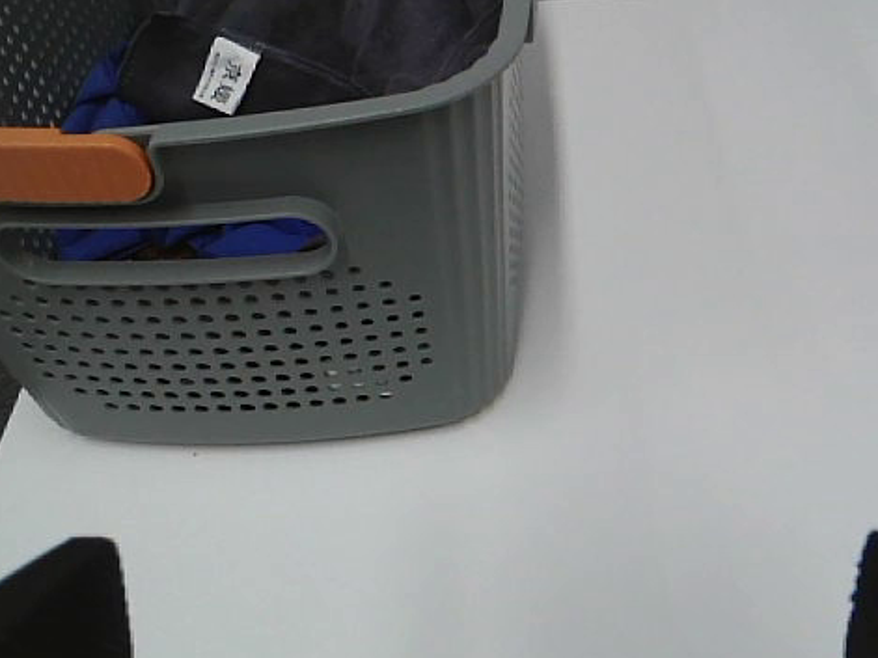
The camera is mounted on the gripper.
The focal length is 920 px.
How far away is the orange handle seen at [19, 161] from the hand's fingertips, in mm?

242 mm

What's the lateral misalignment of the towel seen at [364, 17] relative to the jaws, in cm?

6.2 cm left

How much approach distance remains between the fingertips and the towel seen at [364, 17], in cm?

43.5 cm

